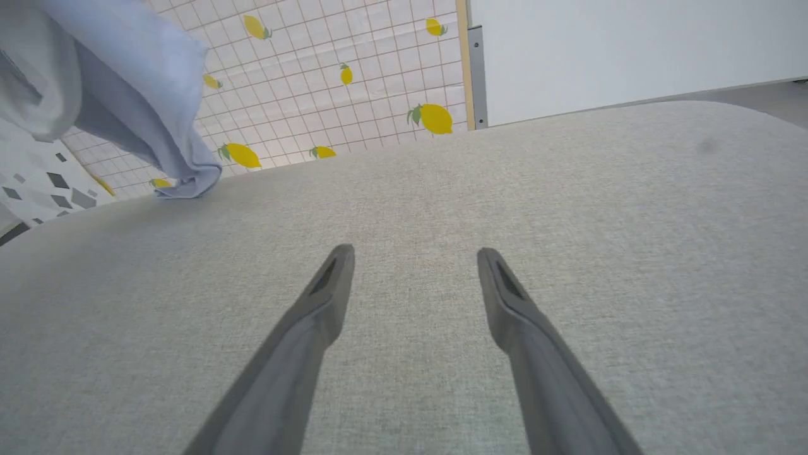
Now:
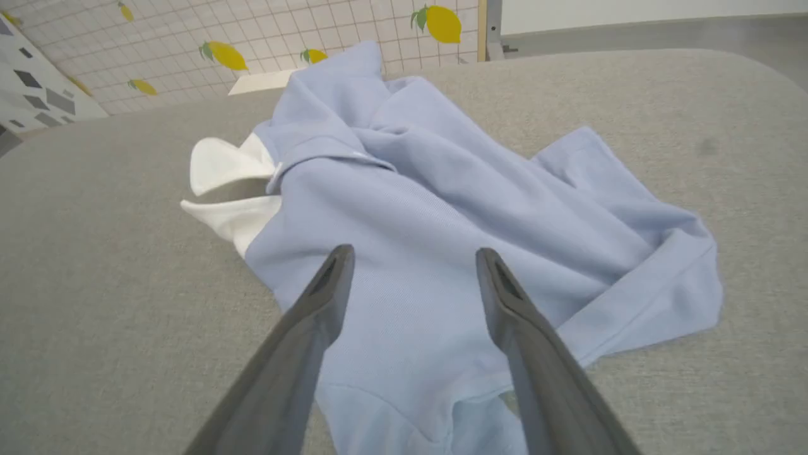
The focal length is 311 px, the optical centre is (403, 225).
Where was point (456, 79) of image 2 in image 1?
[448, 141]
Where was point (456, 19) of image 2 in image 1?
[447, 114]
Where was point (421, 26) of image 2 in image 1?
[417, 121]
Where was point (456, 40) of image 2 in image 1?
[448, 131]
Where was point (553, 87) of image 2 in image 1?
[541, 138]
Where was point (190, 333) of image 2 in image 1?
[154, 394]
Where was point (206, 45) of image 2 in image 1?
[224, 147]
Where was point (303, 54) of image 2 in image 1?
[312, 151]
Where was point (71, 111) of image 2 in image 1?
[91, 209]
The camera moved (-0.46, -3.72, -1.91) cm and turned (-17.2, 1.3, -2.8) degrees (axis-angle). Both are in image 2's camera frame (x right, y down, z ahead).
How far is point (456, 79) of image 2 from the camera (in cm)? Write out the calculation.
In image 1: (448, 141)
Lens distortion: small
Corrected for the turn = (448, 141) rotated by (17.2, -1.3, 2.8) degrees = (454, 31)
Disparity in y = 31 - 79 = -48 px
Pixels from centre = 31 - 225 = -194 px
Depth = (focal length · move down - pixels from centre · move ahead) / disparity = (311 · (-3.72) - (-194) · (-1.91)) / (-48) = (-1156.92 - 370.54) / (-48) = -1527.46 / (-48) = 31.8 cm
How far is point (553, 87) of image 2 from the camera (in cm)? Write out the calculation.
In image 1: (541, 138)
Lens distortion: small
Corrected for the turn = (541, 138) rotated by (17.2, -1.3, 2.8) degrees = (558, 34)
Disparity in y = 34 - 87 = -53 px
Pixels from centre = 34 - 225 = -191 px
Depth = (focal length · move down - pixels from centre · move ahead) / disparity = (311 · (-3.72) - (-191) · (-1.91)) / (-53) = (-1156.92 - 364.81) / (-53) = -1521.73 / (-53) = 28.7 cm
